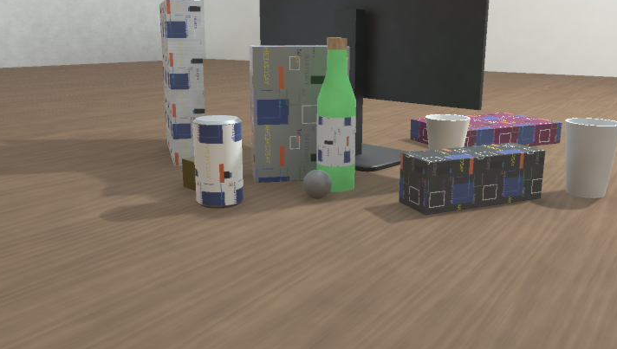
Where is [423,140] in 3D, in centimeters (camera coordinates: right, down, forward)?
(25.6, -7.5, 126.8)

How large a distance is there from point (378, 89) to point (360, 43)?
0.295 ft

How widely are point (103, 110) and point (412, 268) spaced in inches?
56.12

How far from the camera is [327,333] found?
468 millimetres

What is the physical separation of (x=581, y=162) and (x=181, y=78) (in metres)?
0.669

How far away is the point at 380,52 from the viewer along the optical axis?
3.393 ft

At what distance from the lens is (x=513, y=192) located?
2.695 feet

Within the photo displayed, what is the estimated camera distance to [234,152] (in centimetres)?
78.9

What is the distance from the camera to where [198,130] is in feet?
2.555

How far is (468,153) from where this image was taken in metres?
0.804

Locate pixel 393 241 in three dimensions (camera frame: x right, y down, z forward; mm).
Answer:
(101, 79, 674)

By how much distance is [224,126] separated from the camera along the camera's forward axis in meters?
0.772

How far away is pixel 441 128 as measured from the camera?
41.52 inches

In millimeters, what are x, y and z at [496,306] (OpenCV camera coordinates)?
(170, 119, 513)

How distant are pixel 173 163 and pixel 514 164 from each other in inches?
23.64

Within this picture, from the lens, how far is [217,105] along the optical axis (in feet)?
6.285

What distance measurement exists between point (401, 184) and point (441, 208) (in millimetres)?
70

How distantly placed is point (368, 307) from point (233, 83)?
2304mm
